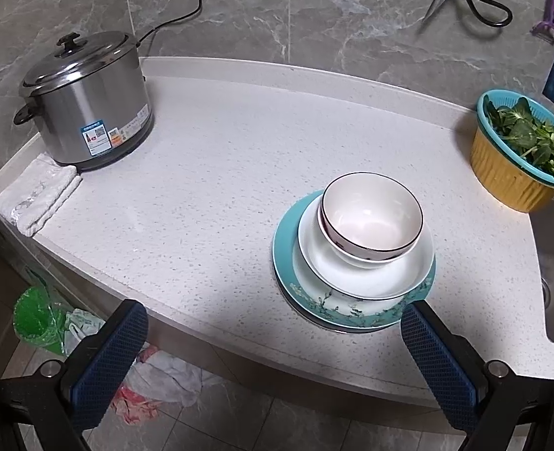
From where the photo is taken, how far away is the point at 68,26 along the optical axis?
0.479 m

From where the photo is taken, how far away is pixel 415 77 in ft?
1.865

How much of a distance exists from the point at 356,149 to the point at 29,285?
1.355m

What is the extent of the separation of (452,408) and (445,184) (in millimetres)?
517

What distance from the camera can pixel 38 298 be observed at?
95.7cm

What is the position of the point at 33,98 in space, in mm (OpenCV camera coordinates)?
(-430, -219, 377)

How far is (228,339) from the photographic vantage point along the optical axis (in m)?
0.339

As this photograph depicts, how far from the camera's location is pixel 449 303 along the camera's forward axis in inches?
14.10

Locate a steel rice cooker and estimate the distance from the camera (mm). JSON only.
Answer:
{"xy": [86, 105], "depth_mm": 419}

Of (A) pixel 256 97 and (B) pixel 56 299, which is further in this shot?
(B) pixel 56 299

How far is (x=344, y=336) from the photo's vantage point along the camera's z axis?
1.112 feet

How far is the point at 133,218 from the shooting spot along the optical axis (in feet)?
1.475

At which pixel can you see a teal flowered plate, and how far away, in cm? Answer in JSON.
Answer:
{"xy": [287, 239], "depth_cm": 38.3}

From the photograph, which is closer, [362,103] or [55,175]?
[55,175]

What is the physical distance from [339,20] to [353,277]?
0.524 metres

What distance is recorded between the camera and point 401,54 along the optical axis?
1.778ft

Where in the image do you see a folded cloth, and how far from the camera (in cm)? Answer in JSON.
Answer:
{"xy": [36, 195], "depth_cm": 45.0}

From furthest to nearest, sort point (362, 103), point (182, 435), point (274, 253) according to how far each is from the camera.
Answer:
point (182, 435) > point (362, 103) > point (274, 253)

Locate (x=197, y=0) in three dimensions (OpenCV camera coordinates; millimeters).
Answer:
(-191, -540, 575)

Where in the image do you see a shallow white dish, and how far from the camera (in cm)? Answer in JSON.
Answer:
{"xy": [364, 279], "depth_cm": 34.6}

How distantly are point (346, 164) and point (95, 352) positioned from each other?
50.8cm
